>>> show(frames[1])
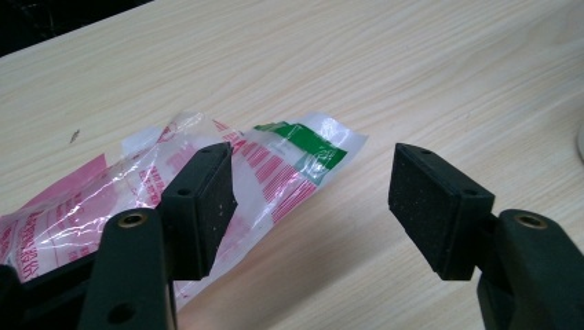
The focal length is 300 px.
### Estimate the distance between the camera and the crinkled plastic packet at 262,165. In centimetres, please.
Roughly 15.5 cm

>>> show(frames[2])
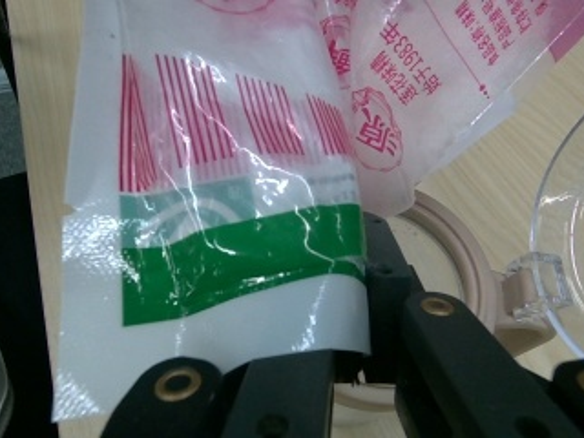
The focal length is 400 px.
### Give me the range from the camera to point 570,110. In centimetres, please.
Roughly 31.3 cm

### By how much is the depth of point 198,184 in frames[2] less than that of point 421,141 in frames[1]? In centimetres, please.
12.8 cm

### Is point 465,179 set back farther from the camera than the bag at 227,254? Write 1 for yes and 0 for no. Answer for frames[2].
1

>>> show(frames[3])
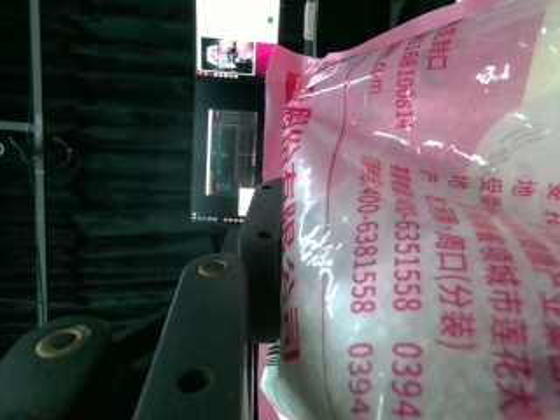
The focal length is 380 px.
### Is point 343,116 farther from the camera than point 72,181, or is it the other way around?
Point 72,181

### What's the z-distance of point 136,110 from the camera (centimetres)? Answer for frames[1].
Roughly 27.3 cm

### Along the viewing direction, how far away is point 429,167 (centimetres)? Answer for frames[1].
Roughly 8.4 cm

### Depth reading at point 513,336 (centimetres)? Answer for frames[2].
Roughly 13.6 cm

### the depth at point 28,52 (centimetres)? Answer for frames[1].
Roughly 37.3 cm

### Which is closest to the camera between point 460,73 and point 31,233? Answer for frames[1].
Point 31,233

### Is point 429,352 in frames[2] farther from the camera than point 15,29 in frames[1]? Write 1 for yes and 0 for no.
0

